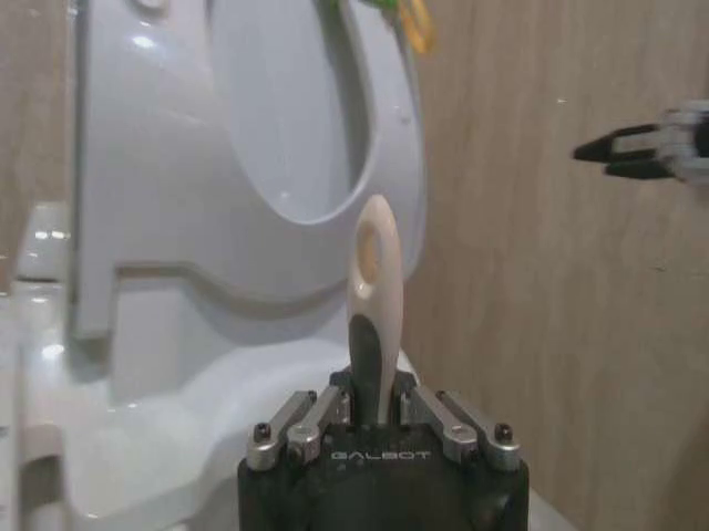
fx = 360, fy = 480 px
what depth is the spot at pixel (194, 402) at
325 mm
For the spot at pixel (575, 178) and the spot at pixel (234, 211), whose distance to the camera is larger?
The spot at pixel (575, 178)
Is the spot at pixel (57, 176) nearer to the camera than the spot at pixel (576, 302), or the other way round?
The spot at pixel (57, 176)
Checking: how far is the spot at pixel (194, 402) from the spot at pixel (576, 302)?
612 mm
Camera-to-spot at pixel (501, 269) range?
717 mm
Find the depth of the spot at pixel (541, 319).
667 mm
